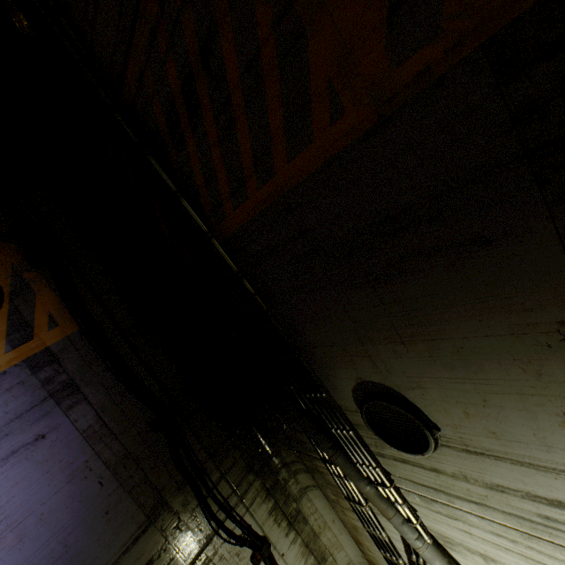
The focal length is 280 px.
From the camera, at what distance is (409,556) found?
14.9ft

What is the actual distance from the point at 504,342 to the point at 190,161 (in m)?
3.35

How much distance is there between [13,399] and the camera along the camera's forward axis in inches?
140

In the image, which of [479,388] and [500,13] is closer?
[500,13]

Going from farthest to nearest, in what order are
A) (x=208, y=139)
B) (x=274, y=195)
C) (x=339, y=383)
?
(x=339, y=383) → (x=208, y=139) → (x=274, y=195)

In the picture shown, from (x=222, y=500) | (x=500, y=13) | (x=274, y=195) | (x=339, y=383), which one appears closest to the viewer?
(x=500, y=13)

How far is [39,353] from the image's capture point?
3.81 meters

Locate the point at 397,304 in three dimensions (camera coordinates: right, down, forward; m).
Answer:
(0.97, 0.18, 2.37)

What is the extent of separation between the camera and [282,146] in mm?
2328

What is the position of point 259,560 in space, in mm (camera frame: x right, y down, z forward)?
(-404, 4799, 4883)

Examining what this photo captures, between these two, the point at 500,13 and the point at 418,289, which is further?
the point at 418,289

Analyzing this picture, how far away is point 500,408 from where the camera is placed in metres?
2.24

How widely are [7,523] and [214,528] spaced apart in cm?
273

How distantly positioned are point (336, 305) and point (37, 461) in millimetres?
4233

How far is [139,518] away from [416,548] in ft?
12.5

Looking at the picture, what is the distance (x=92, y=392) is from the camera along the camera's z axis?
4059 mm

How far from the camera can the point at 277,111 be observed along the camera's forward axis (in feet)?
7.23

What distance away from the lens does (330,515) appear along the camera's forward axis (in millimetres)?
5754

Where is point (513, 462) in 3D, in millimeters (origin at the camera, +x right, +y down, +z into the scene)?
(1970, 1533, 2410)

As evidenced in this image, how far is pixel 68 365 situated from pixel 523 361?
16.8ft

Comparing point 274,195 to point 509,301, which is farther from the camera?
point 274,195

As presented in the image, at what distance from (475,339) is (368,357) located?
1029mm

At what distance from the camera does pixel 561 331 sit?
1730mm
